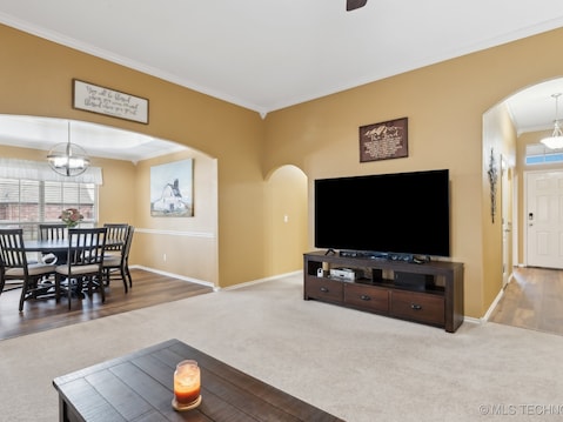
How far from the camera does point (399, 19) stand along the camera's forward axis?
118 inches

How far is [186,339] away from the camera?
311 cm

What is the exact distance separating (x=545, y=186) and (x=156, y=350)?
8.04 m

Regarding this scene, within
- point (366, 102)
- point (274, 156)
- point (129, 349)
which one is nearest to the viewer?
point (129, 349)

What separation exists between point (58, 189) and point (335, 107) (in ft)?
18.1

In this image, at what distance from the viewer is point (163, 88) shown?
423cm

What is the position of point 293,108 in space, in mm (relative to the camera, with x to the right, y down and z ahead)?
(183, -1624, 5183)

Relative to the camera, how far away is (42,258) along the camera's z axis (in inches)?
217

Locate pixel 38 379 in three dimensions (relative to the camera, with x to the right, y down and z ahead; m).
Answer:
(-1.77, 1.22, 2.37)

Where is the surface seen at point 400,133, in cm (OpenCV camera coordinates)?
(145, -95, 401)

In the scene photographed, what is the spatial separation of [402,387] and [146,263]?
19.9 feet

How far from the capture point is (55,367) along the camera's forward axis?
2.55m

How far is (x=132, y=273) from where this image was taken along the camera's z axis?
21.6ft

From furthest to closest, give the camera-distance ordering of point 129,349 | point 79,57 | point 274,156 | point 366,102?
point 274,156 → point 366,102 → point 79,57 → point 129,349

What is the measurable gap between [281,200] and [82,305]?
3439 millimetres

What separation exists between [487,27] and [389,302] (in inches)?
116

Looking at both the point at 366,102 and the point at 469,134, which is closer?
the point at 469,134

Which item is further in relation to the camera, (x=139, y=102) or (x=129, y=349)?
(x=139, y=102)

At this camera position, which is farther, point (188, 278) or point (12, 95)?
point (188, 278)

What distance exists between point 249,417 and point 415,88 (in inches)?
152

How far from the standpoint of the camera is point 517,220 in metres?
7.06

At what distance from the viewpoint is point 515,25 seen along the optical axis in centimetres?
309

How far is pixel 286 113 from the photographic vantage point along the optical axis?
5289 millimetres
